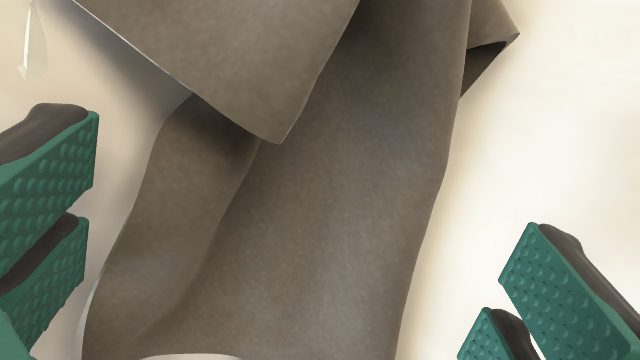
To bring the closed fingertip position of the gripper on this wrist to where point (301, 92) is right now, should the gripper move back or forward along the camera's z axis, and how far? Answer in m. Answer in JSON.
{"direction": "back", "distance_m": 0.024}

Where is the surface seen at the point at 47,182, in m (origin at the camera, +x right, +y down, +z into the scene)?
(-0.054, 0.000, 0.097)

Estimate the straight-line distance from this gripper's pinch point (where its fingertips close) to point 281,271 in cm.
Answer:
4.6

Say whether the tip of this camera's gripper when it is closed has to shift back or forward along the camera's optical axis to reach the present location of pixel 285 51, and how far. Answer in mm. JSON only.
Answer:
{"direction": "back", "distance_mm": 27}

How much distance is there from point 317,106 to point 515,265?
7.4cm

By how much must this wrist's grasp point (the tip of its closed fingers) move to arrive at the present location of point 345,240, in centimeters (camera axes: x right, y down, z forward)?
(1.4, 0.2, 3.9)

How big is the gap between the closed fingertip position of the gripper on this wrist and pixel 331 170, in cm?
3.9

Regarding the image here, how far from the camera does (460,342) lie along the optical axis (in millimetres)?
201

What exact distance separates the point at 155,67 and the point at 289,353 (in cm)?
11.7

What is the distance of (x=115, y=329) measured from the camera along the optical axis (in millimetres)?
140

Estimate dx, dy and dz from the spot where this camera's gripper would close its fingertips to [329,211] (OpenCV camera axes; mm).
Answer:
(8, -8, 37)

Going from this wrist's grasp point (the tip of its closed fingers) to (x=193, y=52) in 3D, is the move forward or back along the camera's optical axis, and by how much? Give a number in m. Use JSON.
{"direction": "back", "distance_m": 0.020}

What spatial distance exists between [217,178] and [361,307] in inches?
2.98

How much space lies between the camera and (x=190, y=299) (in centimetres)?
17.3

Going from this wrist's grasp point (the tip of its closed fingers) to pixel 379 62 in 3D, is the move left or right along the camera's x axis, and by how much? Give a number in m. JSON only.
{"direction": "right", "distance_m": 0.022}

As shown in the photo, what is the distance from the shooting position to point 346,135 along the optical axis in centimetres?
16.0

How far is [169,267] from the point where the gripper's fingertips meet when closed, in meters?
0.04

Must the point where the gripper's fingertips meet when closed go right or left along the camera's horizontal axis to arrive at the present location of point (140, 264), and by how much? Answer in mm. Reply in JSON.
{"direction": "left", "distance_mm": 44}

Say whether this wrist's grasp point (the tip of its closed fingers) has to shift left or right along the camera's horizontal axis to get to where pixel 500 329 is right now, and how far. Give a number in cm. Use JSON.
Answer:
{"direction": "right", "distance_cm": 5.5}

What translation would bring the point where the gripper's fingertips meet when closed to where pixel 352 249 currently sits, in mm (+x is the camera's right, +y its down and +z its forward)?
(16, 5, 38)
